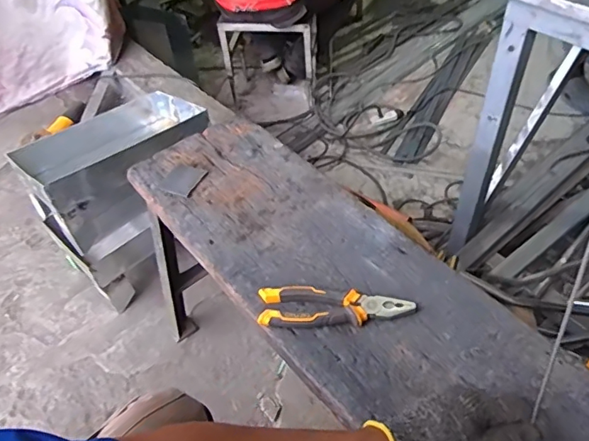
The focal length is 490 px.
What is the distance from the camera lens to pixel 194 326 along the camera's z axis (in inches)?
43.04

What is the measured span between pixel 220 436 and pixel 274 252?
0.349 m

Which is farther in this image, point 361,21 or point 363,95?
point 361,21

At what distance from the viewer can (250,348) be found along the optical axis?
1.051 m

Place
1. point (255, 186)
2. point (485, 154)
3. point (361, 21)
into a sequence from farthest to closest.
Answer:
point (361, 21) > point (485, 154) > point (255, 186)

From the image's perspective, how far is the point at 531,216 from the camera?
1375mm

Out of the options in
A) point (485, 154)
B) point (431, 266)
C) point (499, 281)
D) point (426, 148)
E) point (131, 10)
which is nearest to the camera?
point (431, 266)

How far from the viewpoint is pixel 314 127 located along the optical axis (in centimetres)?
201.4

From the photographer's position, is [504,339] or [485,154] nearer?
[504,339]

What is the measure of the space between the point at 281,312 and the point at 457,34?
2374mm

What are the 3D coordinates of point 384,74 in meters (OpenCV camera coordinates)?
(0.424, -0.690, 2.291)

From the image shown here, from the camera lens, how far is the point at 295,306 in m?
0.642

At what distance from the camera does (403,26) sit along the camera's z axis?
2.631m

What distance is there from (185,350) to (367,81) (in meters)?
1.596

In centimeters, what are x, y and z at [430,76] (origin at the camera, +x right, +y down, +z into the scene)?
(64.2, -68.0, 227.5)

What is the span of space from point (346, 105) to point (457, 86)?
56.5cm

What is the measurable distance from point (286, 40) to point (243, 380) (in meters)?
1.607

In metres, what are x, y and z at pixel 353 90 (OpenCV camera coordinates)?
(0.265, -0.586, 2.187)

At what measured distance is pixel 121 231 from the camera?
133.9 cm

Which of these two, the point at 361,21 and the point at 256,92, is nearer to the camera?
the point at 256,92

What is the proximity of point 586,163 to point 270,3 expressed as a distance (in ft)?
3.914

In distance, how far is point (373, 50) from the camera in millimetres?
2456

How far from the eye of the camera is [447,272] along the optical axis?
0.661 m
